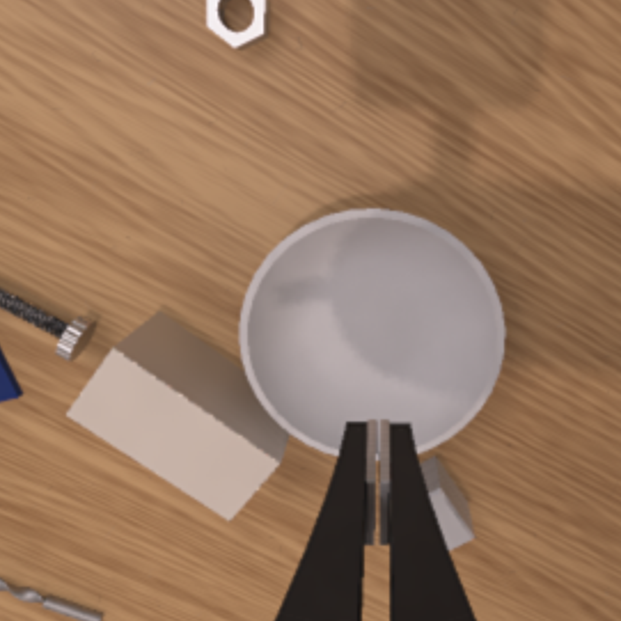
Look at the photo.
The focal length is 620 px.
Measured from the camera, the closer of the block @ column 184, row 415 and the bolt @ column 26, row 310 is the block.
Comparing the nut @ column 218, row 5 and the point at column 360, row 388, the smaller distance from the camera belongs to the nut @ column 218, row 5.
The camera depth at the bowl @ column 372, row 328 is 25.7 cm.
The 3D distance between the nut @ column 218, row 5 and the bolt @ column 26, row 310 comes to 13.8 cm.
